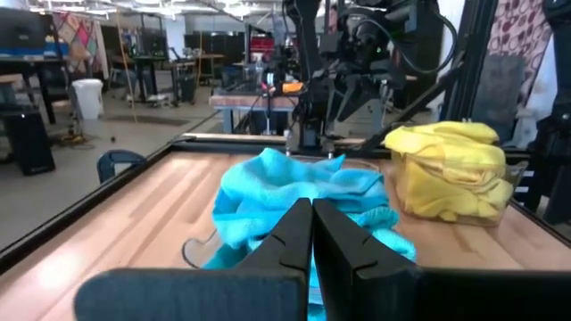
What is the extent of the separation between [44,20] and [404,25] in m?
4.520

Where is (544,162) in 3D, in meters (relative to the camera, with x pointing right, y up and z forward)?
(0.633, 0.001, 0.704)

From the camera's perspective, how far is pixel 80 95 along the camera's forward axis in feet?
13.152

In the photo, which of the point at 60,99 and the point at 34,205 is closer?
the point at 34,205

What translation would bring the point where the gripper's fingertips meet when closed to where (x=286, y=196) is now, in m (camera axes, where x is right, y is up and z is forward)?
(-0.011, -0.011, 0.149)

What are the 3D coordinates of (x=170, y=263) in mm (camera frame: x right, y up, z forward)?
(-145, -125, 358)

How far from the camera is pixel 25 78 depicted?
3.378 m

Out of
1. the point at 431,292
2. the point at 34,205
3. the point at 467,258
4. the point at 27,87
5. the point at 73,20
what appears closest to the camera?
the point at 431,292

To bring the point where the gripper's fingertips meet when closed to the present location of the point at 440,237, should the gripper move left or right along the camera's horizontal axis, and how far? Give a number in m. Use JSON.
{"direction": "right", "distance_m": 0.213}

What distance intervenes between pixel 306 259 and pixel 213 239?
0.371 m

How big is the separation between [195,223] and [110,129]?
14.457 feet

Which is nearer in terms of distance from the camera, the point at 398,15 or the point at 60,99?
the point at 398,15

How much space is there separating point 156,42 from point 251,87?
343.9 centimetres

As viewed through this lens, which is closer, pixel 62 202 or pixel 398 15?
pixel 398 15

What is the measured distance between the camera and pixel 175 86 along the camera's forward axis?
4.711m

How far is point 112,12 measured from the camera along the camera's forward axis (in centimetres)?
420.7

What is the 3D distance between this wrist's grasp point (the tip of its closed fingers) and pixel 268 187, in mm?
172

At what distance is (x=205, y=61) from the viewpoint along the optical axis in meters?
4.770

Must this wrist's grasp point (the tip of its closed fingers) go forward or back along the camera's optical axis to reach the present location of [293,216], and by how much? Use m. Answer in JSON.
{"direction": "back", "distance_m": 0.021}

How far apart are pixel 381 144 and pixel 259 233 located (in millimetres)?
599

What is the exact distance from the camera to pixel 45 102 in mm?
3621

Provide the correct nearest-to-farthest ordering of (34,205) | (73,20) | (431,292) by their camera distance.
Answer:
(431,292)
(34,205)
(73,20)

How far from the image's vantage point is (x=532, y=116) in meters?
2.294

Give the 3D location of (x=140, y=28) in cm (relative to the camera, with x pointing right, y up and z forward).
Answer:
(-225.6, 206.1, 439.3)

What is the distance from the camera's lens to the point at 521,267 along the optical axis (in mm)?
360

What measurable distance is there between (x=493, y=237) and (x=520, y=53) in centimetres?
279.3

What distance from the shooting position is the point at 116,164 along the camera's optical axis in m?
0.625
